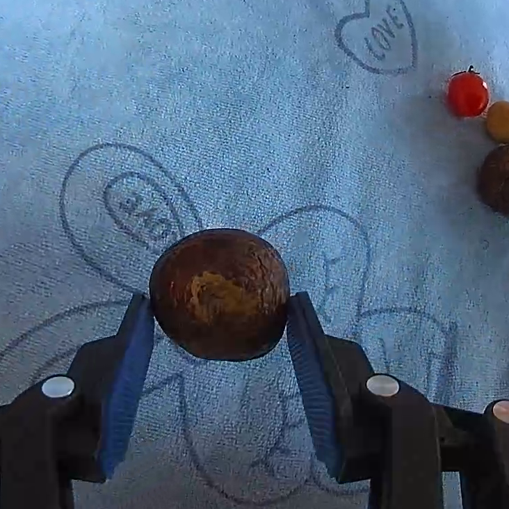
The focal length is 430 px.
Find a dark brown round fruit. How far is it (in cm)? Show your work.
Location: (219, 294)
Edges: (149, 295), (288, 295)
Size in the image = 288 - 149 = 139 px
Actual size ~ 3.9 cm
Distance from the camera = focal length * actual size / size in the image = 430 * 3.9 / 139 = 12.1 cm
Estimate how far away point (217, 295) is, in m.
0.111
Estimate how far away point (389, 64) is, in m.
0.233
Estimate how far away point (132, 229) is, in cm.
18.3
